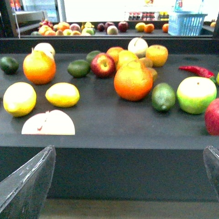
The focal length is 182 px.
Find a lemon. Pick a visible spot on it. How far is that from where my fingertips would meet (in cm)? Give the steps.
Where the fingertips would meet: pixel (127, 152), depth ≈ 10.0 cm
Lemon: pixel (61, 94), depth ≈ 42.7 cm
Ahead = object depth - fingertip depth = 42.7 - 10.0 = 32.7 cm
Right of the fingertips ≈ -12.8 cm
Down from the fingertips ≈ -6.3 cm
Straight-line distance = √(ahead² + right² + down²) = √(32.7² + (-12.8)² + (-6.3)²) = 35.7 cm
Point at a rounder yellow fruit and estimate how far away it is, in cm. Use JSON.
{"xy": [19, 98], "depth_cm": 39.0}
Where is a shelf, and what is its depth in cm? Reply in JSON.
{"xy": [118, 121], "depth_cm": 40.3}
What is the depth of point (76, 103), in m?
0.468
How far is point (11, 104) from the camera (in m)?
0.383
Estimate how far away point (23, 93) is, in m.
0.400
